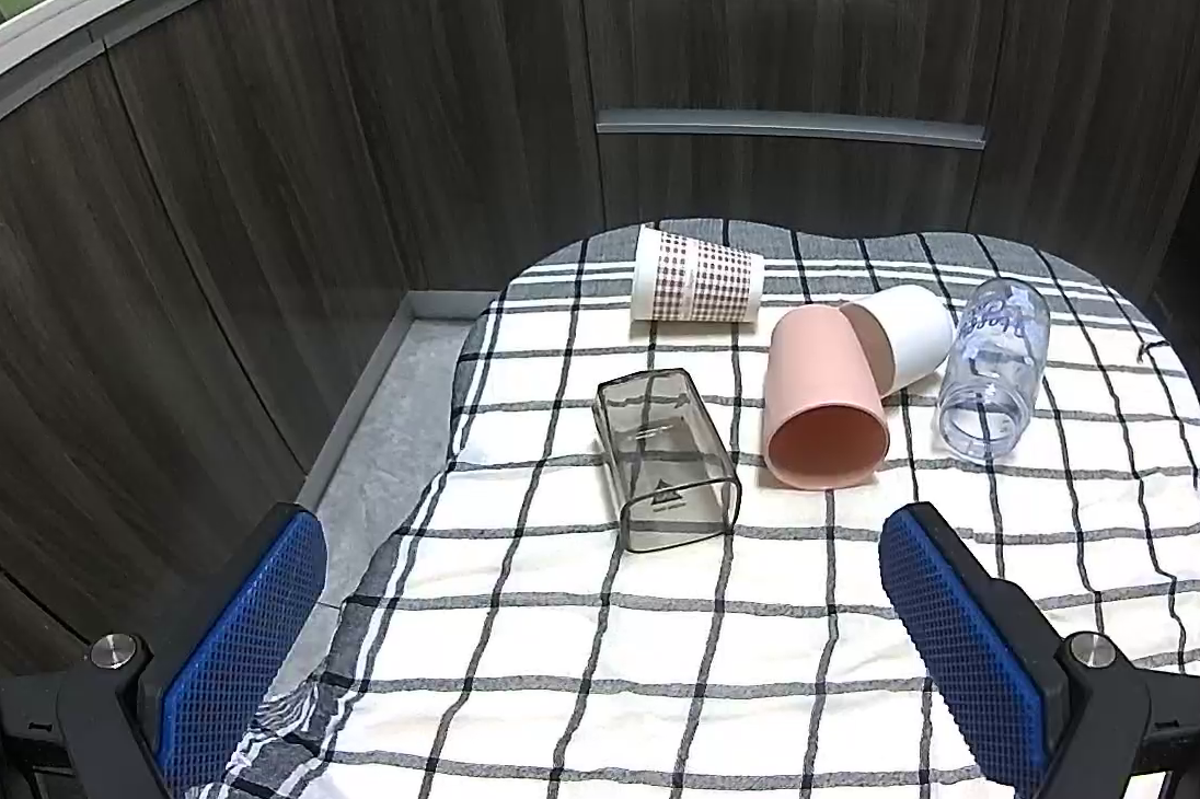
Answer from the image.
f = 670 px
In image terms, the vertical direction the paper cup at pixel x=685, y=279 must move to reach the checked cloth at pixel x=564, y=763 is down.
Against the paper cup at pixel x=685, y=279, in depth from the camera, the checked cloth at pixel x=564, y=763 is closer.
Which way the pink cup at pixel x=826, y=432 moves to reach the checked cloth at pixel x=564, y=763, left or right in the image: left.
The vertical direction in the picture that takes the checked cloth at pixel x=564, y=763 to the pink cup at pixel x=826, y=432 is up.
